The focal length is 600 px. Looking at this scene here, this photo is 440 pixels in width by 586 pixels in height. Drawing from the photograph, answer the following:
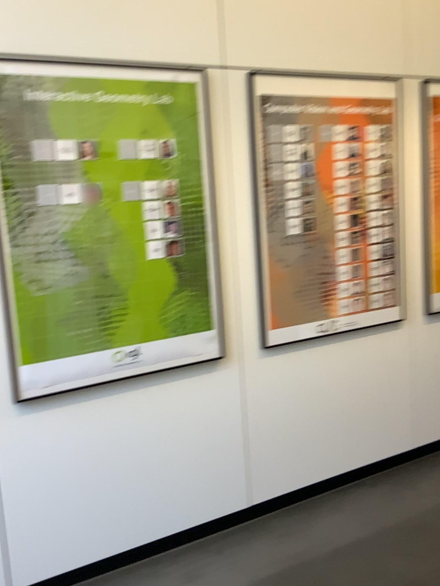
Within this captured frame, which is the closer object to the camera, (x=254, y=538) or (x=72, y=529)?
(x=72, y=529)

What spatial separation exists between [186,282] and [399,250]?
1.28 meters

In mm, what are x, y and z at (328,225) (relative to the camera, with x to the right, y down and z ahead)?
(542, -338, 2979)

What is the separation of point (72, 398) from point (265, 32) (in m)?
1.83

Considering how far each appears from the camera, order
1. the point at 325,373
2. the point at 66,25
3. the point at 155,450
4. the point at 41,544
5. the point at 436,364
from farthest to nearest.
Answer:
the point at 436,364, the point at 325,373, the point at 155,450, the point at 41,544, the point at 66,25

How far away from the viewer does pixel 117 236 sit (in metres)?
2.46

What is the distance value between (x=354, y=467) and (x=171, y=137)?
2011 mm

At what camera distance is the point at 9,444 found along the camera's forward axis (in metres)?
2.38

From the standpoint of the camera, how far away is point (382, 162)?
3.10m

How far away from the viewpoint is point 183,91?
2531 mm

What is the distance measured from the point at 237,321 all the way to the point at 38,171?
1115mm

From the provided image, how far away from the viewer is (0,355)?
7.61 ft

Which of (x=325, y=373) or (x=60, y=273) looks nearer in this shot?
(x=60, y=273)

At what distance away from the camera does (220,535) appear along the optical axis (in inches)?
112

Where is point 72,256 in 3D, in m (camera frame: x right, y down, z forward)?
(-0.58, -0.14, 2.38)

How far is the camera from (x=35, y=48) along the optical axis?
7.35ft

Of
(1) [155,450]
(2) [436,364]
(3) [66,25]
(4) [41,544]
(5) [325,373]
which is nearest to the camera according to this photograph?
(3) [66,25]

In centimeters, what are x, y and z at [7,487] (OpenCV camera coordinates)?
(-83, 76, 240)

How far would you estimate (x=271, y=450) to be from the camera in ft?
9.88

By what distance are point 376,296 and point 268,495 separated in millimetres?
1166

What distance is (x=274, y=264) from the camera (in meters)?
2.87

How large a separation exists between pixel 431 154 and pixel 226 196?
131 centimetres
